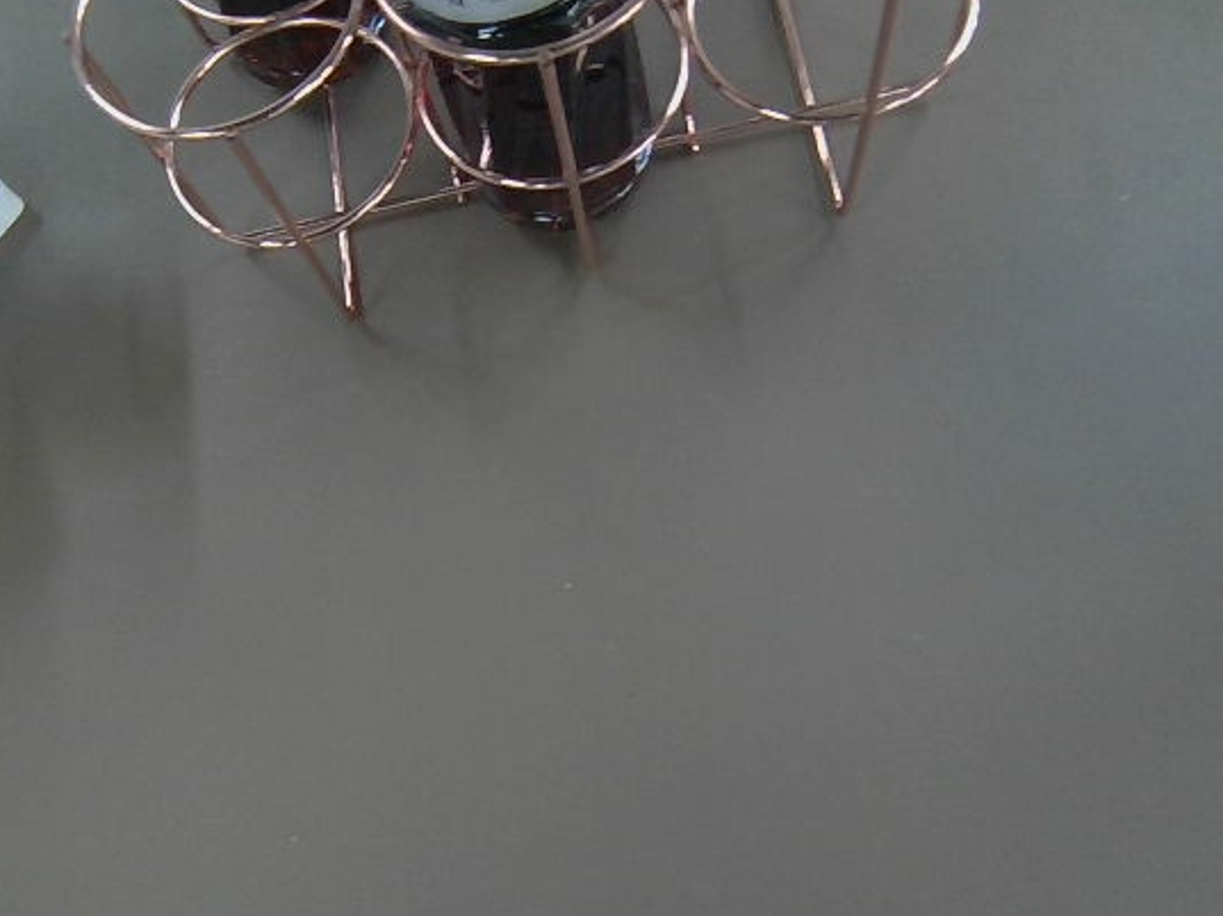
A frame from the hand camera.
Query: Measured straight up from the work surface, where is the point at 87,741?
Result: 0.000 meters.
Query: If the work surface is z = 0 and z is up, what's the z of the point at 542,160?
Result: 0.035 meters.
